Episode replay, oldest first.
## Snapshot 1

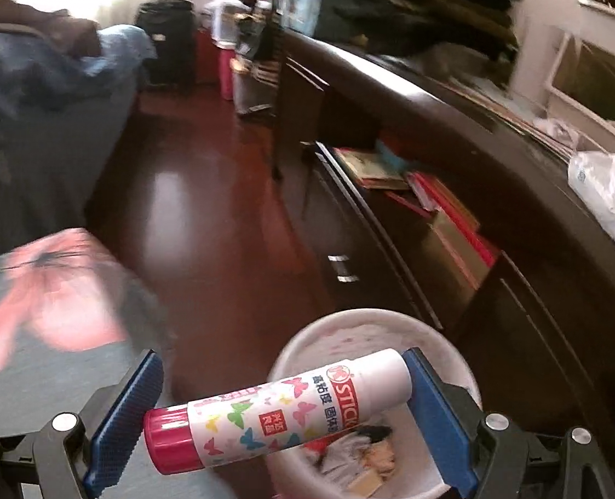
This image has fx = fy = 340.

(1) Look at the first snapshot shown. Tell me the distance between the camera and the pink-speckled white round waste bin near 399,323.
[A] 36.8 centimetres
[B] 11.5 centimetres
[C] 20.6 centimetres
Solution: A
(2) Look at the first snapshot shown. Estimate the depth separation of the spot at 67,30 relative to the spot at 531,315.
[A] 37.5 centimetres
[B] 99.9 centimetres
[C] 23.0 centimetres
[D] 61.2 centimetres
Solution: C
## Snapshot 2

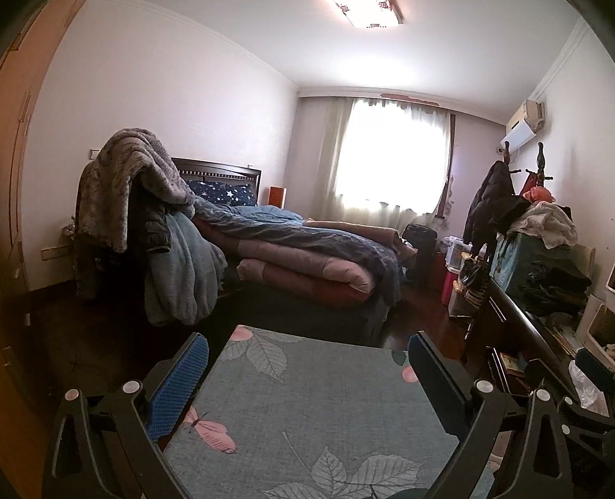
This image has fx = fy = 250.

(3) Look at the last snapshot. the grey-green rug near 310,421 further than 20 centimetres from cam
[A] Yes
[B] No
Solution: A
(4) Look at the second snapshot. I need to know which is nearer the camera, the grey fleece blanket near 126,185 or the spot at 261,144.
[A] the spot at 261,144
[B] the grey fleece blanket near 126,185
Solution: B
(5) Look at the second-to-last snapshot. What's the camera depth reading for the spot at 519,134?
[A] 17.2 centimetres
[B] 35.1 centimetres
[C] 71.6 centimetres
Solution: B
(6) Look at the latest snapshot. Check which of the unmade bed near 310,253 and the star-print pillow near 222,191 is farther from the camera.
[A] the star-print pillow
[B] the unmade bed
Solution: A
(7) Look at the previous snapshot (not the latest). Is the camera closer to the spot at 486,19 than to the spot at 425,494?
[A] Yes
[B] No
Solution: B
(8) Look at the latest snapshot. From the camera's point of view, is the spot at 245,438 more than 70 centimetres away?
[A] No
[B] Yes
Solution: A
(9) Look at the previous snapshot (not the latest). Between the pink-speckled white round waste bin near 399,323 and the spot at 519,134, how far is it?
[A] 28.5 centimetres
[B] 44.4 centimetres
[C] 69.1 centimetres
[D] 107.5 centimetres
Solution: A
